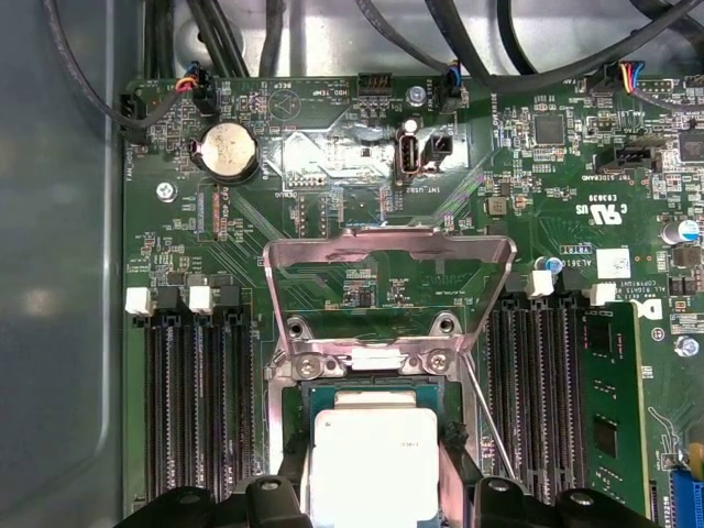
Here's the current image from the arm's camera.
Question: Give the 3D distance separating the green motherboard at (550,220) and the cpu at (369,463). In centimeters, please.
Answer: It's about 11.1 cm.

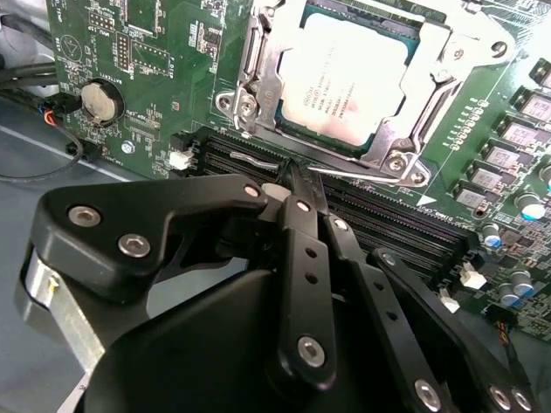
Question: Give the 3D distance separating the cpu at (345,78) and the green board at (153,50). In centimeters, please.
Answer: It's about 9.0 cm.

